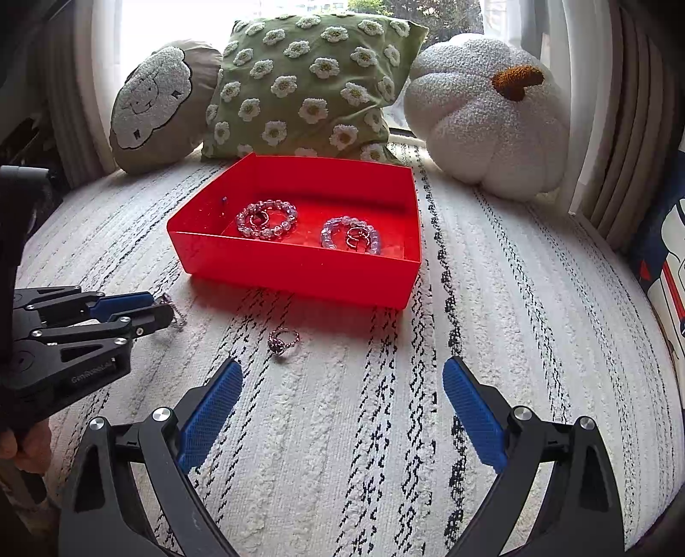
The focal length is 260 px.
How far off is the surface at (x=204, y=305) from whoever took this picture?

19.7 cm

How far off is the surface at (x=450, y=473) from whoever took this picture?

11.5 cm

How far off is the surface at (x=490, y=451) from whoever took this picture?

6.2 cm

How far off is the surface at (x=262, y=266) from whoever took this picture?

18.7 cm

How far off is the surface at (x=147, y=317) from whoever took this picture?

14.0 cm

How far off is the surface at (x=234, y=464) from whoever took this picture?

11.7 cm

